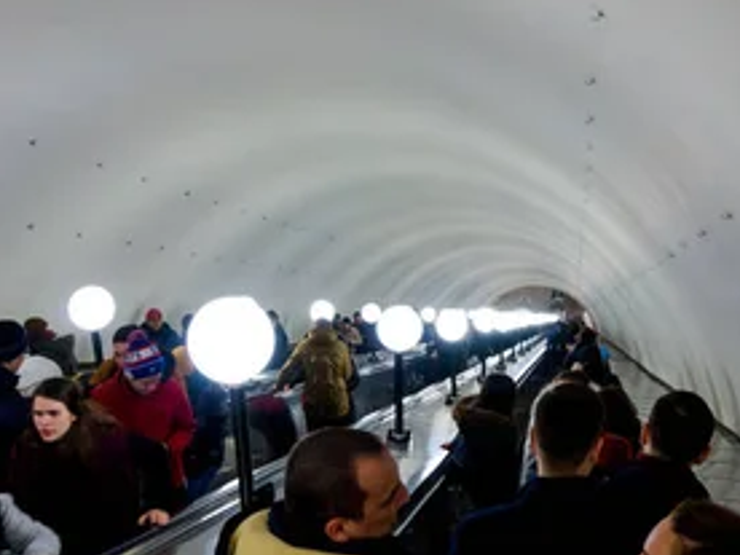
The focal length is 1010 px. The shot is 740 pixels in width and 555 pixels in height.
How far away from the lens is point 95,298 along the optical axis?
31.2 ft

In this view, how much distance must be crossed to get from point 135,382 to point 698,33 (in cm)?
357

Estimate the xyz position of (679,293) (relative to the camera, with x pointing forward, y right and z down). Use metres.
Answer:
(12.68, 3.82, 0.19)

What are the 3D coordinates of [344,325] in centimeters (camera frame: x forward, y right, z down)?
(1809, -47, 85)

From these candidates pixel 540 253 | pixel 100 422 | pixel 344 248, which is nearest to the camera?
pixel 100 422

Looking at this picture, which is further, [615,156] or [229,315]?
[615,156]

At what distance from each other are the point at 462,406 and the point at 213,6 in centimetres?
440

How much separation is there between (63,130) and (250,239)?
7543mm

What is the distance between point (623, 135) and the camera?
835 cm

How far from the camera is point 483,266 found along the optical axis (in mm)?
34277

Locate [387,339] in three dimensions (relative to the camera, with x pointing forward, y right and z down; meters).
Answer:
(8.55, 0.14, 0.52)

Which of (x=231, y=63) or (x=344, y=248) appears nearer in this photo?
(x=231, y=63)

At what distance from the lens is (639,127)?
7.68 meters

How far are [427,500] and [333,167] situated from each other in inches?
383

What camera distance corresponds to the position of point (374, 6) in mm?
8112

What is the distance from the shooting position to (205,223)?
50.8 feet

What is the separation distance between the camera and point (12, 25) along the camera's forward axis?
7.70 metres

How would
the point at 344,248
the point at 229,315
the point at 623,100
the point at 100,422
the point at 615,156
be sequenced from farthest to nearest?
the point at 344,248 > the point at 615,156 > the point at 623,100 > the point at 100,422 > the point at 229,315

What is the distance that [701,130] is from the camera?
6.35 meters

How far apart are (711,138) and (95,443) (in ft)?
13.4

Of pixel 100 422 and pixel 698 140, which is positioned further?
pixel 698 140

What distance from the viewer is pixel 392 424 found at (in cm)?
924

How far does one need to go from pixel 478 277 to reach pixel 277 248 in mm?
19189
